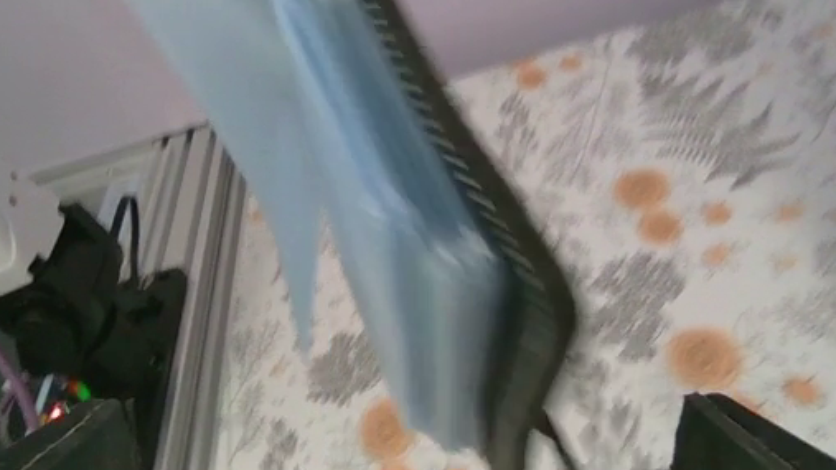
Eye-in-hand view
**Question:** From the tips of the fingers, how far is it to the holder at (421,228)?
**Answer:** 0.030 meters

